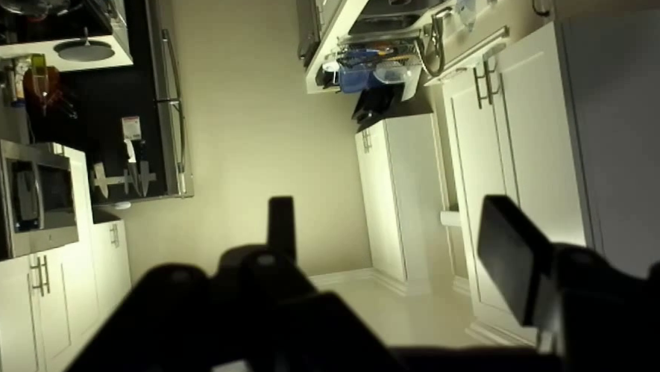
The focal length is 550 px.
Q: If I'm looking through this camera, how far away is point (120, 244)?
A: 3.39 m
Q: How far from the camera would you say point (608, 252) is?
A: 1.73 m
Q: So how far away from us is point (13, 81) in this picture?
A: 2.61 m
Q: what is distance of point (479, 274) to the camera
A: 2.68 m
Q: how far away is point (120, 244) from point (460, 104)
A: 2.23 m
